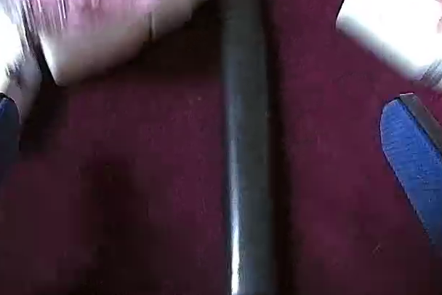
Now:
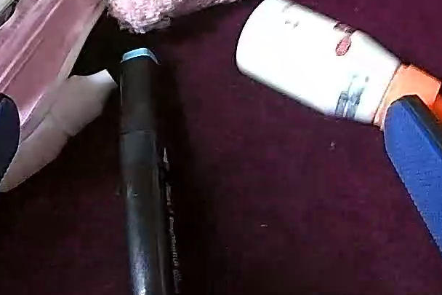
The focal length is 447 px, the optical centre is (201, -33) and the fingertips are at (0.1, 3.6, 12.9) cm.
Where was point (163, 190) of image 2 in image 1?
[264, 110]
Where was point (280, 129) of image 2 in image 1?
[373, 74]
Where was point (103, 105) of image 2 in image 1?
[193, 13]
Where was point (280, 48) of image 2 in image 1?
[388, 3]
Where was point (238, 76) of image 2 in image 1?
[339, 17]
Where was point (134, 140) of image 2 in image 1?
[239, 53]
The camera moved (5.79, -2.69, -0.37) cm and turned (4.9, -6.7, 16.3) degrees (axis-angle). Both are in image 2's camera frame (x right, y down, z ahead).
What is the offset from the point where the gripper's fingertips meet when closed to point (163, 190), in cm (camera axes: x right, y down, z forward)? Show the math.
Match in image 1: (264, 110)
Lens distortion: large, but it mostly cancels out here
Without the rotation = (264, 110) rotated by (-4.9, 6.7, -16.3) degrees = (367, 125)
Shift in x = 367 - 163 = 204 px
Pixels from centre = 367 - 201 = 166 px
Depth = (focal length * move right - pixels from centre * move ahead) / shift = (447 * 5.79 - 166 * (-0.37)) / 204 = (2588.13 - (-61.42)) / 204 = 2649.55 / 204 = 13.0 cm
Right of the camera ≈ -1.2 cm
Down from the camera ≈ 7.1 cm
From the fingertips = (right, down, depth) - fingertips = (-1.2, 7.1, 13.0) - (0.1, 3.6, 12.9) = (-1.3, 3.5, 0.1) cm
Is that point where the fingertips would close? no
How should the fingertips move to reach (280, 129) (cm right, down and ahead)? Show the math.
Match in image 1: (373, 74)
Lens distortion: large, but it mostly cancels out here
Without the rotation = (373, 74) rotated by (-4.9, 6.7, -16.3) degrees = (471, 57)
Shift in x = 471 - 280 = 191 px
Pixels from centre = 471 - 201 = 270 px
Depth = (focal length * move right - pixels from centre * move ahead) / shift = (447 * 5.79 - 270 * (-0.37)) / 191 = (2588.13 - (-99.9)) / 191 = 2688.03 / 191 = 14.1 cm
Right of the camera ≈ 2.6 cm
Down from the camera ≈ 5.4 cm
From the fingertips = (right, down, depth) - fingertips = (2.6, 5.4, 14.1) - (0.1, 3.6, 12.9) = (2.5, 1.8, 1.2) cm
Is that point where the fingertips would close? no
